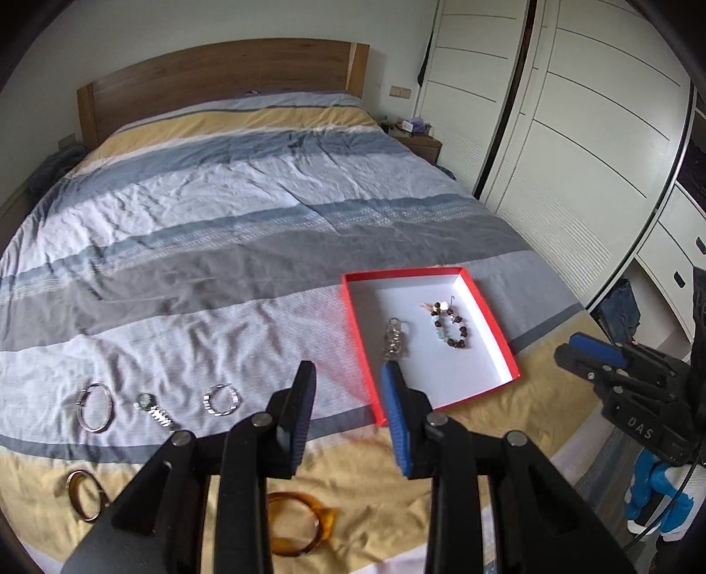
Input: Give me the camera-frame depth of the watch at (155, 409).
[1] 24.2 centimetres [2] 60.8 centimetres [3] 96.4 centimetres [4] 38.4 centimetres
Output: 1
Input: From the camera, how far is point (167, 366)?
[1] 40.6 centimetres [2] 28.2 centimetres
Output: 2
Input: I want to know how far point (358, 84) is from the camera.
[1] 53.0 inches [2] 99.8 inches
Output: 1
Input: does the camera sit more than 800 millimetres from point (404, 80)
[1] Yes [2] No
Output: 1
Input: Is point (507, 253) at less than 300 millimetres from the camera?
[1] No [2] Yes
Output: 1
